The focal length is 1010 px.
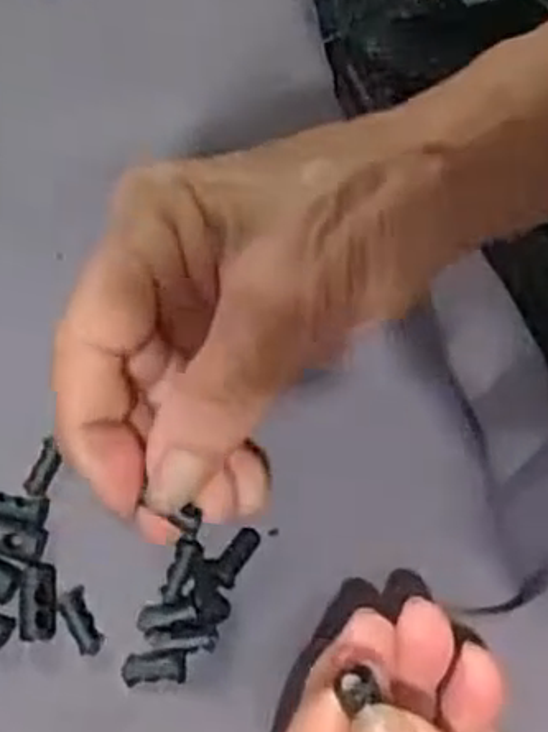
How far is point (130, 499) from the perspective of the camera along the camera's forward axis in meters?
0.246

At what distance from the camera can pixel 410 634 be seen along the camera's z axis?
25.0 cm

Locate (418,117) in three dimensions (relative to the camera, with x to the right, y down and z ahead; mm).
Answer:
(38, -65, 260)

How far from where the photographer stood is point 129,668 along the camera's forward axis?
10.95 inches

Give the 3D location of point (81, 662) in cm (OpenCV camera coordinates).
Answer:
(-5.2, 7.9, 28.1)

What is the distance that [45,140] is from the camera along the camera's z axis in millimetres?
353

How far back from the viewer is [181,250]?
240 mm

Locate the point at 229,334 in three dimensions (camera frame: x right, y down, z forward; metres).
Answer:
(-0.010, -0.008, 0.232)

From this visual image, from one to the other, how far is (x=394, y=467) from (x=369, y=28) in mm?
333

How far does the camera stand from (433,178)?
249 millimetres

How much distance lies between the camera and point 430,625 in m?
0.251

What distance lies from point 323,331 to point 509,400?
0.504ft

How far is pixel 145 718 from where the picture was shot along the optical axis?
0.276 meters

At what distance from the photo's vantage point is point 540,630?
0.284 metres

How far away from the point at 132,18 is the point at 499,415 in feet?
0.656
